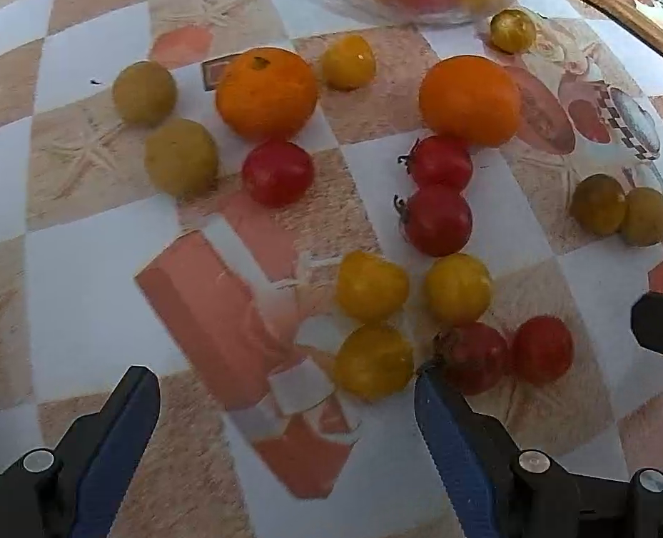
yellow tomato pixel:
(373, 362)
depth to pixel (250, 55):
14 cm
